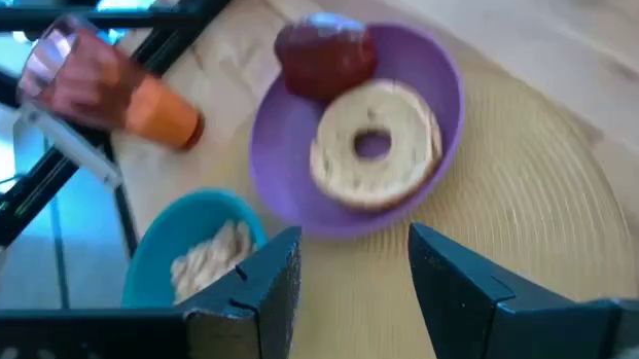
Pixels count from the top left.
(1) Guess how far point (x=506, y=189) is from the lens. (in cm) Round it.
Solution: 23
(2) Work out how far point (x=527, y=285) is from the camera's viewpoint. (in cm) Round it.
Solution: 7
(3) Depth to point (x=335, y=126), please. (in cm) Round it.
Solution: 29
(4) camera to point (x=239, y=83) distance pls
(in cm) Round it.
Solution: 41
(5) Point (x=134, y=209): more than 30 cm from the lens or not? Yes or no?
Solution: yes
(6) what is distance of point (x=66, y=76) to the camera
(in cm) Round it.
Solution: 29
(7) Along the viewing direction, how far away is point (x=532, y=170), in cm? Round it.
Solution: 23
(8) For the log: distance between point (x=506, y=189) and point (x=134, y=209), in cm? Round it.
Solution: 43
